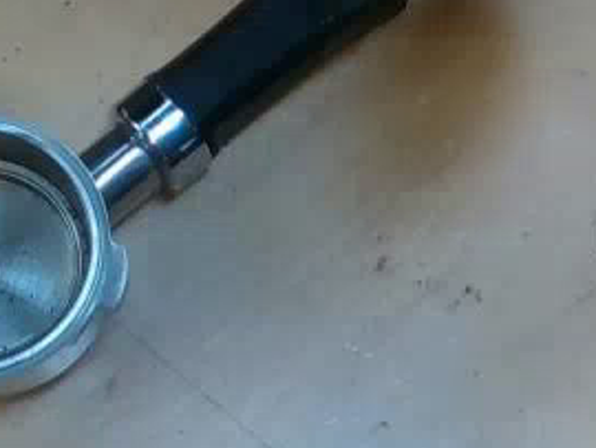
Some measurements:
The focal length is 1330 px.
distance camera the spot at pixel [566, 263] 34.2 centimetres
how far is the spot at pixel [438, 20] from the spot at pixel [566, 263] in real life 7.4 centimetres
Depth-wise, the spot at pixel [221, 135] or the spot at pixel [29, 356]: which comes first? the spot at pixel [29, 356]
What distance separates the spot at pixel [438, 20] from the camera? 36.3 centimetres
